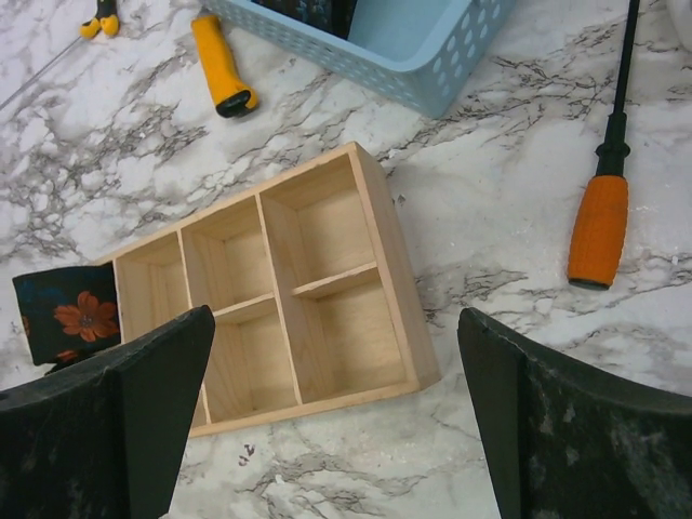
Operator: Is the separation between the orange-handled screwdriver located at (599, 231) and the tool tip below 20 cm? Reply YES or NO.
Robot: YES
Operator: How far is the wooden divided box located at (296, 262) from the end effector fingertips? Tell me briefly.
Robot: 17.2 cm, roughly.
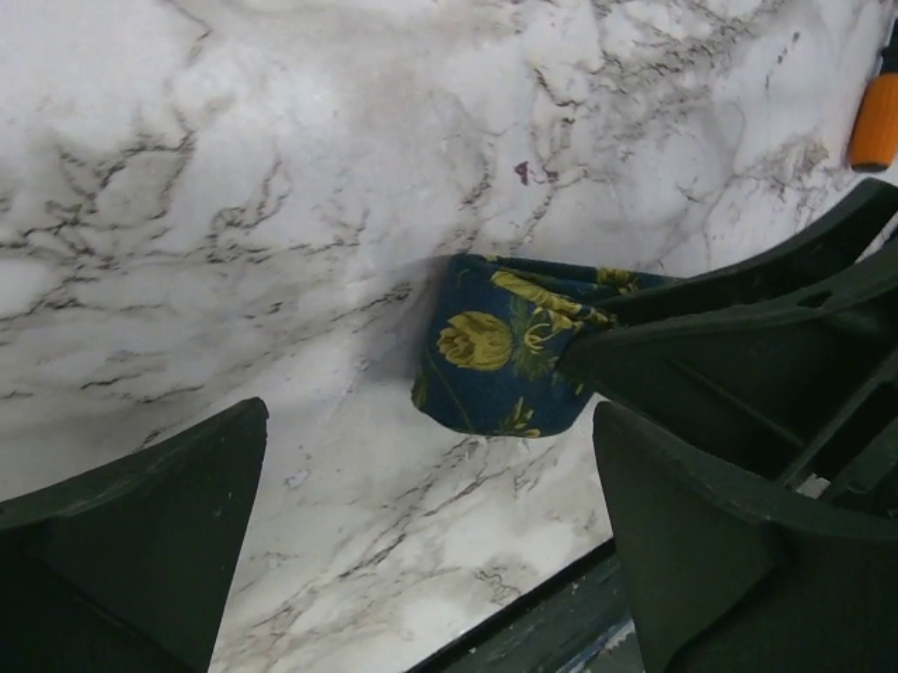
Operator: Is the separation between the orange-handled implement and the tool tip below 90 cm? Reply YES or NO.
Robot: YES
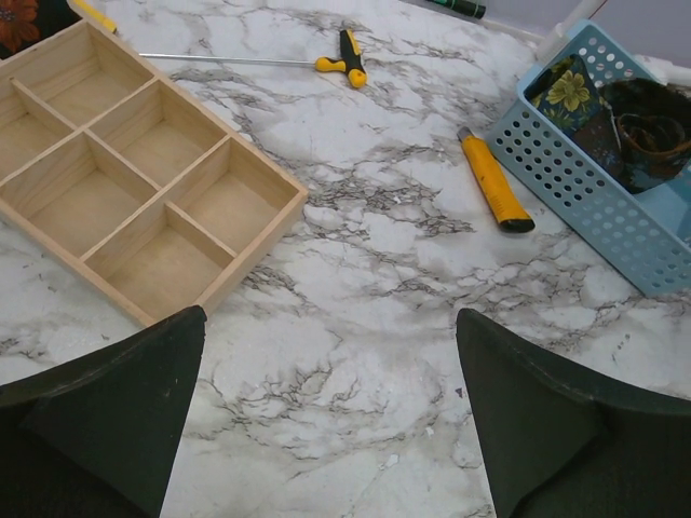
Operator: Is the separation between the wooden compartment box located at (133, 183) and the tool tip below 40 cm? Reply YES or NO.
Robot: YES
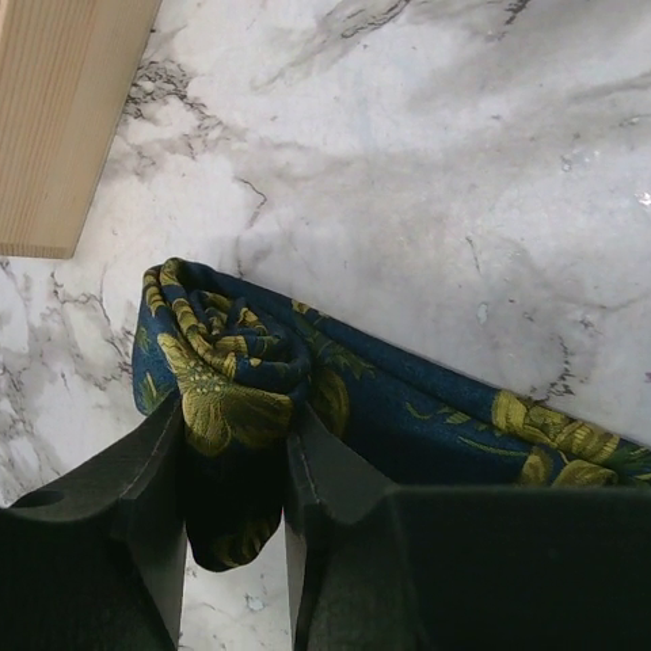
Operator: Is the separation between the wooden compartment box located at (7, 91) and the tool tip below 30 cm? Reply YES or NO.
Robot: YES
